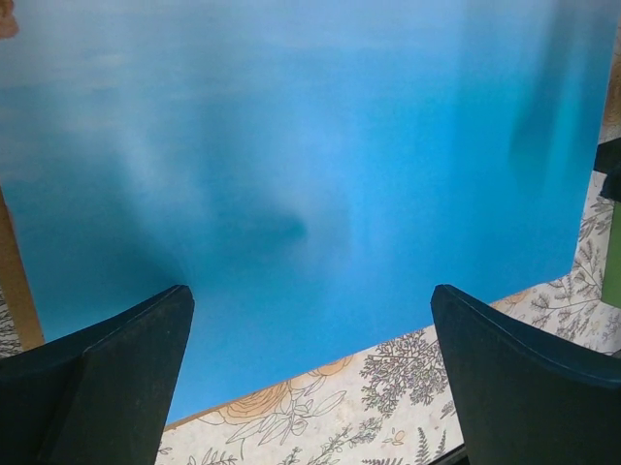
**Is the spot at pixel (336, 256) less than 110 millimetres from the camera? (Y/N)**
N

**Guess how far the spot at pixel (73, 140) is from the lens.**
Its depth is about 125 millimetres.

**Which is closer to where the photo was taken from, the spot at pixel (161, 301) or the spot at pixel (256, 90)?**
That would be the spot at pixel (161, 301).

